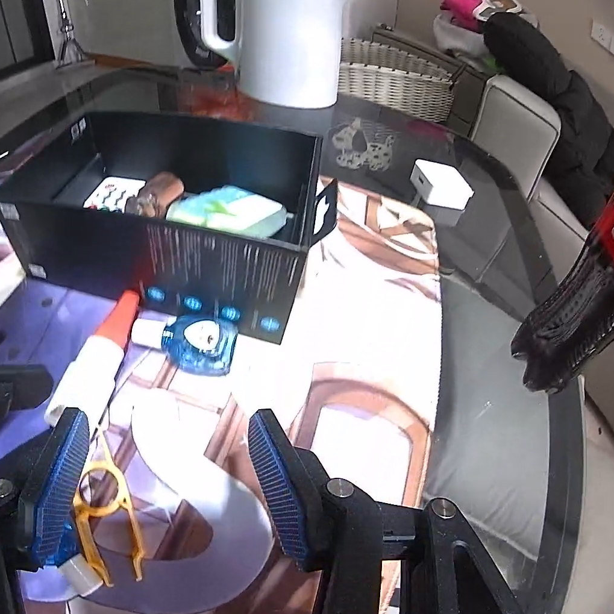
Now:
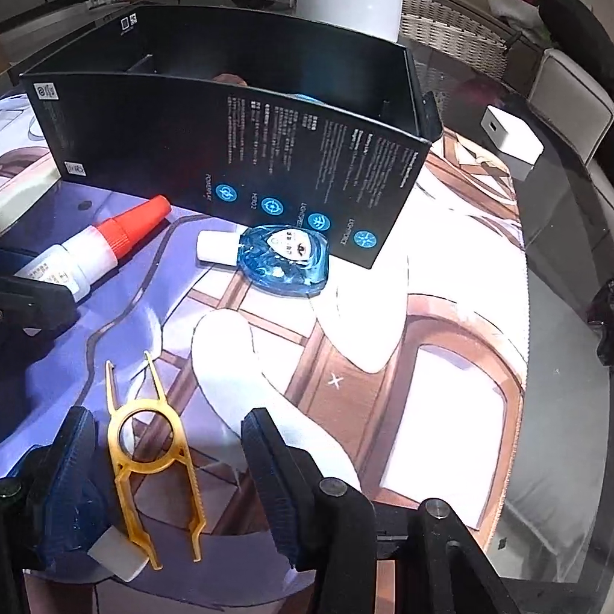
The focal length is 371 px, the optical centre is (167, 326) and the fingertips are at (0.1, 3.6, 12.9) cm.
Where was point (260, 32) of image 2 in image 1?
[192, 133]
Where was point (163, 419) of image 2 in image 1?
[111, 476]
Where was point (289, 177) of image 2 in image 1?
[202, 282]
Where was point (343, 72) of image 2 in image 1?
[266, 164]
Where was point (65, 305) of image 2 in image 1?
[39, 388]
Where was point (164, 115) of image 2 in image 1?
[104, 236]
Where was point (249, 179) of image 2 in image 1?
[172, 283]
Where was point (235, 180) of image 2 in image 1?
[161, 284]
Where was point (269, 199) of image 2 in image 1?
[189, 297]
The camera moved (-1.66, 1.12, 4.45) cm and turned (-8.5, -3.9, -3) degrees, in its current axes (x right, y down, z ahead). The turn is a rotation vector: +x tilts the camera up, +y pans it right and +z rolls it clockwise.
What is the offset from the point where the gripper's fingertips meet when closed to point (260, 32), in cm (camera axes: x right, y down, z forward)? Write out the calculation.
Match in image 1: (192, 133)
Lens distortion: too large to triangulate
Depth ~ 16.7 cm
Right of the camera ~ 5.6 cm
Down from the camera ~ -17.8 cm
From the fingertips = (right, down, depth) - fingertips = (5.6, -17.8, 16.7) - (0.1, 3.6, 12.9) = (5.5, -21.4, 3.8) cm
If I closed now, would that point be between the fingertips? no
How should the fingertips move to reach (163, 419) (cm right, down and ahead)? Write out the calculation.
Match in image 1: (111, 476)
Lens distortion: too large to triangulate
Depth ~ 13.4 cm
Right of the camera = (x - centre x) * depth / focal length = (163 - 167) * 13.4 / 371 = -0.1 cm
Down from the camera = (y - centre y) * depth / focal length = (419 - 326) * 13.4 / 371 = 3.4 cm
From the fingertips = (right, down, depth) - fingertips = (-0.1, 3.4, 13.4) - (0.1, 3.6, 12.9) = (-0.2, -0.2, 0.5) cm
If I closed now, would that point be between the fingertips? maybe
